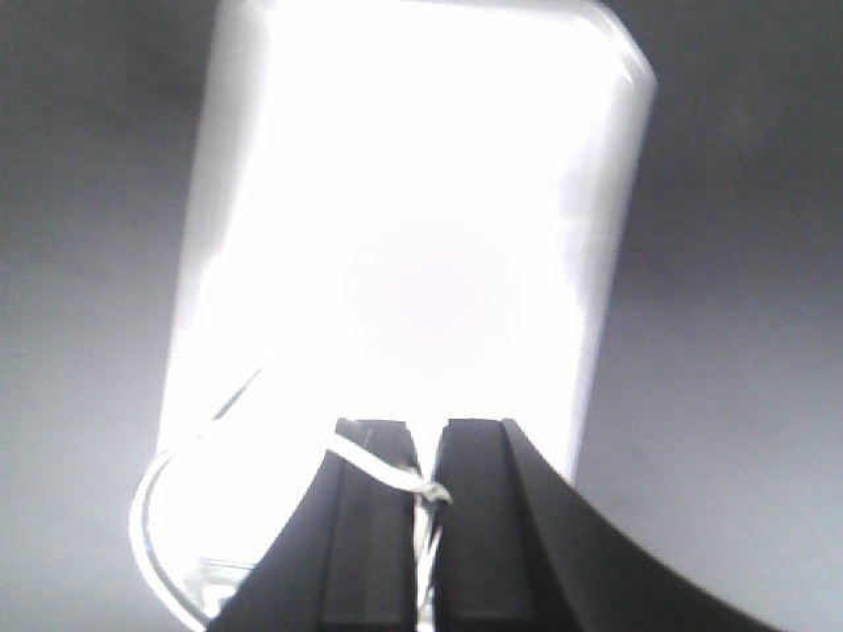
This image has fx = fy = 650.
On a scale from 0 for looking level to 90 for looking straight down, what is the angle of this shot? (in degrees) 83
